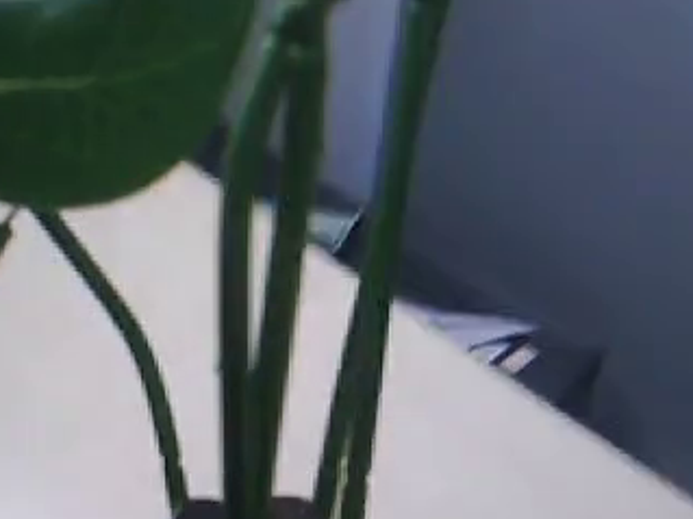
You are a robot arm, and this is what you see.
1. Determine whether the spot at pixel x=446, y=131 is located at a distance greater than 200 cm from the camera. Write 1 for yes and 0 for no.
0
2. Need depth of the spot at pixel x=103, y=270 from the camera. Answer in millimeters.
648 mm
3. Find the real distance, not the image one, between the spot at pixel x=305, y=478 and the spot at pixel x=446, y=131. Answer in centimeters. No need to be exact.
56 cm
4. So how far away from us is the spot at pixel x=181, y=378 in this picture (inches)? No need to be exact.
23 in
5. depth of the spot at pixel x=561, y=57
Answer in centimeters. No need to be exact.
90 cm
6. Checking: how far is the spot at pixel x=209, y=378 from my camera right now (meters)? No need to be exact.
0.58 m
